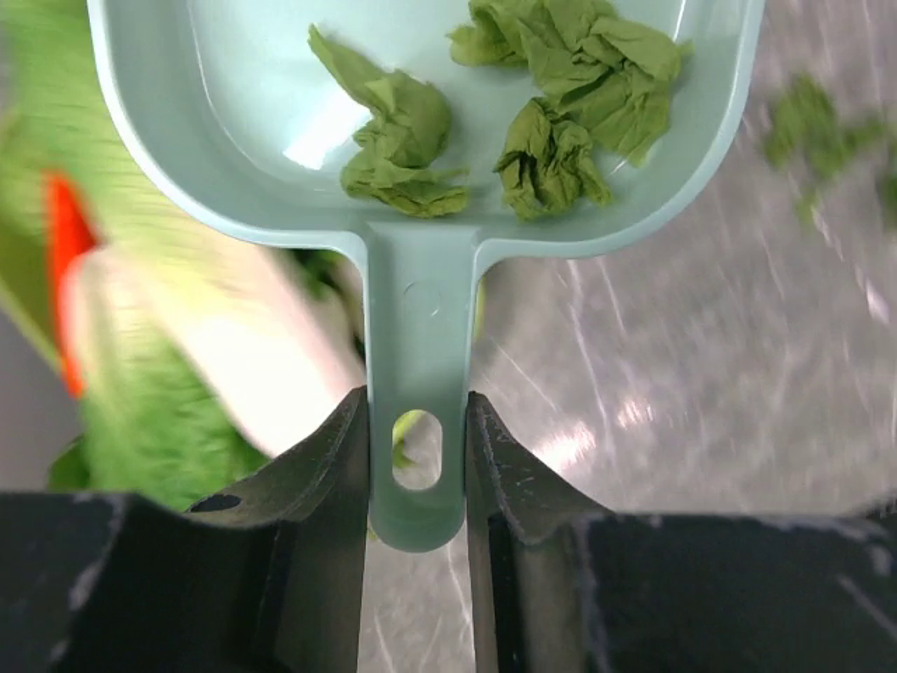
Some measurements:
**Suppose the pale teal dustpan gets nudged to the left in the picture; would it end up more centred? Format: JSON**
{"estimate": "no"}

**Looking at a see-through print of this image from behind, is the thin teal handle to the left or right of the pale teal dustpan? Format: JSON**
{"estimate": "left"}

